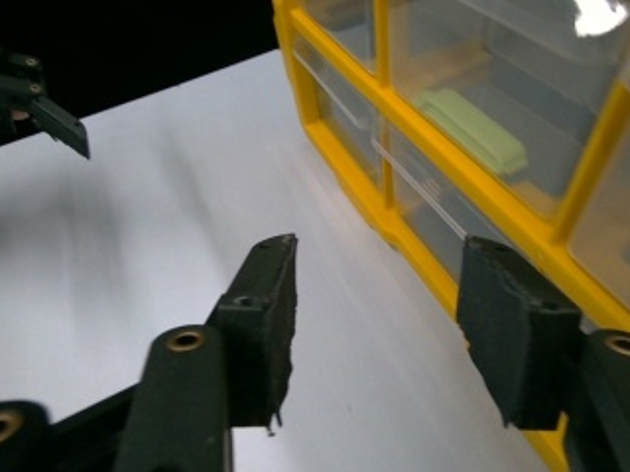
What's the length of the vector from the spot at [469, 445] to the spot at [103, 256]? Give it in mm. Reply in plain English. About 297 millimetres.
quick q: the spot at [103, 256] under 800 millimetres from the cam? yes
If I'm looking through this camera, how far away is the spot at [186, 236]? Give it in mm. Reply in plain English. 349 millimetres, roughly.
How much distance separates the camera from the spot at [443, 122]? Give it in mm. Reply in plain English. It's about 188 millimetres away.
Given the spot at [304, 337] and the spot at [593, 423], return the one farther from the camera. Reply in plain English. The spot at [304, 337] is further.
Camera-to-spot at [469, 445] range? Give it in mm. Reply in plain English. That's 220 millimetres.
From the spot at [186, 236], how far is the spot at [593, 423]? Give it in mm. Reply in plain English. 321 millimetres or so.
